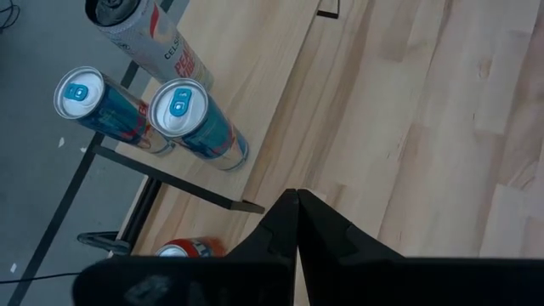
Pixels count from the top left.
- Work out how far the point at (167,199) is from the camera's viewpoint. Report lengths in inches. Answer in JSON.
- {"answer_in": 20}
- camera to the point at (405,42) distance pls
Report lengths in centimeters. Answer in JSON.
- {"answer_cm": 50}
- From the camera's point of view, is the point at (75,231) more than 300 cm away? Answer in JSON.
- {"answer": false}
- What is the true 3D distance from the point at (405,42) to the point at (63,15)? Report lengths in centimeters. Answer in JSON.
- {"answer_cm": 234}
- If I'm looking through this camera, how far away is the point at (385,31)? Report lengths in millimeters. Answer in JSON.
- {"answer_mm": 510}
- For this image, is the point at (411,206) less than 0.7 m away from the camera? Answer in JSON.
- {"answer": true}
